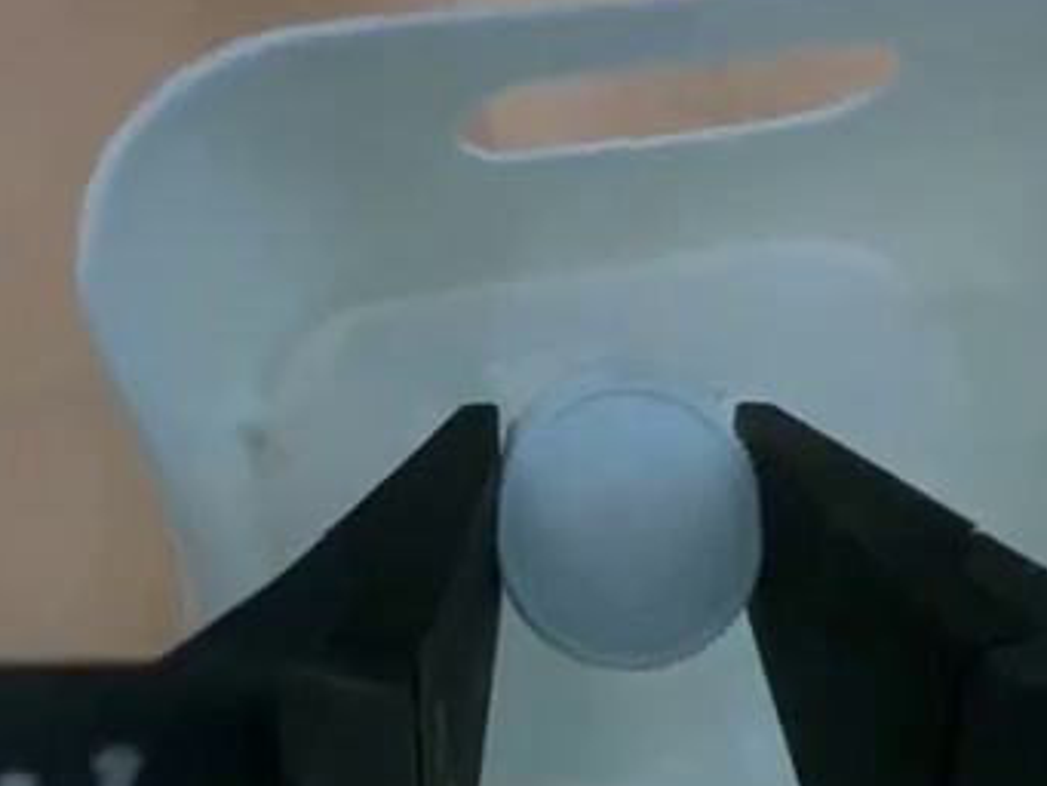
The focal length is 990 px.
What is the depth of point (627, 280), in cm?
17.3
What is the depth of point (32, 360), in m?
0.156
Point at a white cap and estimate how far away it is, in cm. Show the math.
Position in the image: (618, 508)
Opposite edges: (498, 514), (762, 514)
Apparent span = 762 - 498 = 264 px
True span ≈ 2.5 cm
Depth = focal length × true span / apparent span = 990 × 2.5 / 264 = 9.4 cm
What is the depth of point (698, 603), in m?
0.089
